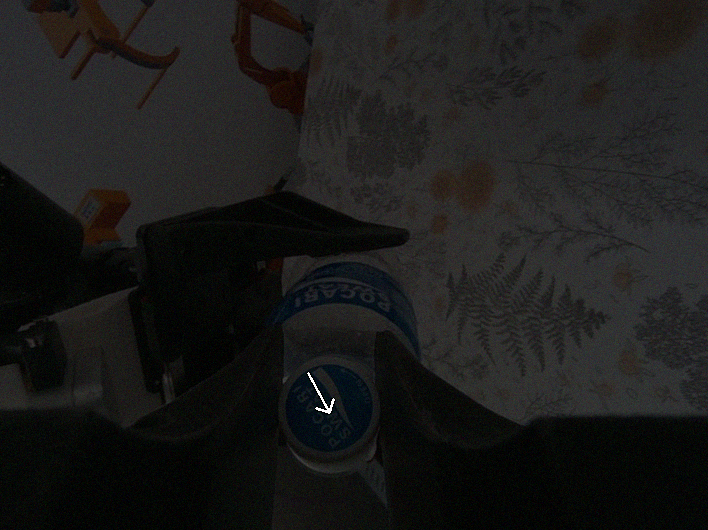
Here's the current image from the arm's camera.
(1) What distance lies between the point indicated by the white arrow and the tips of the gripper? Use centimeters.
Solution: 3.1
